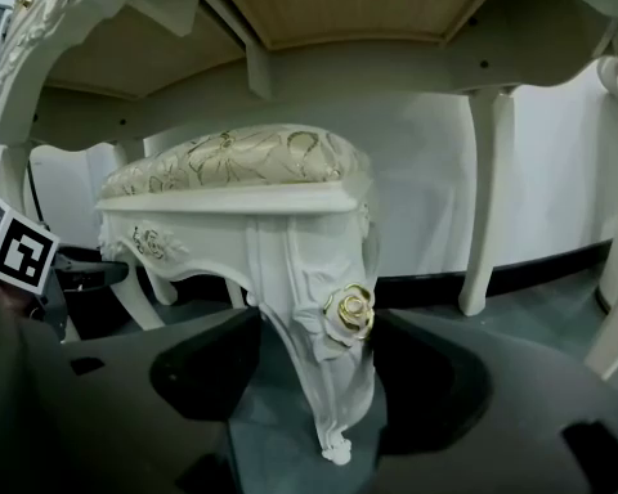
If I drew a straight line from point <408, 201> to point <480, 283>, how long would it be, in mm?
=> 267
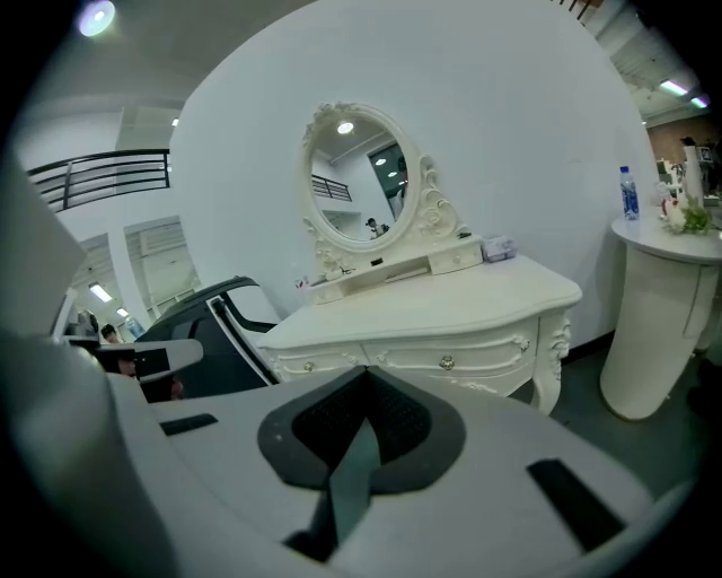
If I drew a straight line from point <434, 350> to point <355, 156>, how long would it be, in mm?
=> 774
